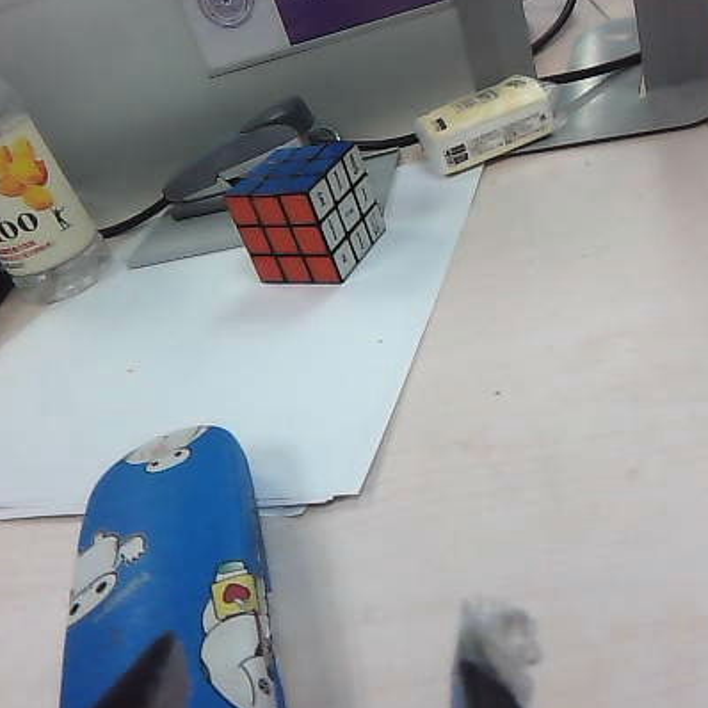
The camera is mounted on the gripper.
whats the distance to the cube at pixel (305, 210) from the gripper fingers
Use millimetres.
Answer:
339
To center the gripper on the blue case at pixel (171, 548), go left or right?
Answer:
left
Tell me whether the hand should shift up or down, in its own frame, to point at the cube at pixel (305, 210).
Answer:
down
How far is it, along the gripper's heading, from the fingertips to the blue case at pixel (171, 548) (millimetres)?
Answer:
120
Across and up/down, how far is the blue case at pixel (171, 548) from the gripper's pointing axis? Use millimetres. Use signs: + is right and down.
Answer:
[-64, 113]
